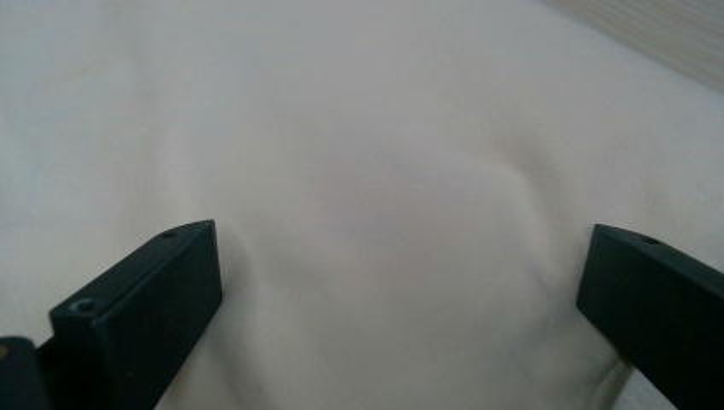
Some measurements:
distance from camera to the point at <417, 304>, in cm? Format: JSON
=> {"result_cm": 10.2}
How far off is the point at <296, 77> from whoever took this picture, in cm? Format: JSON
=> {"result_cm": 14.0}
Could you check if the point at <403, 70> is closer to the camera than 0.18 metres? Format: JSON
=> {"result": true}
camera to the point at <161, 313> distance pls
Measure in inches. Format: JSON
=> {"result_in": 2.6}
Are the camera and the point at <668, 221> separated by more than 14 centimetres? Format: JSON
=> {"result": false}
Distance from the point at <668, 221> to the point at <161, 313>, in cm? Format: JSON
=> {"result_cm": 13.1}
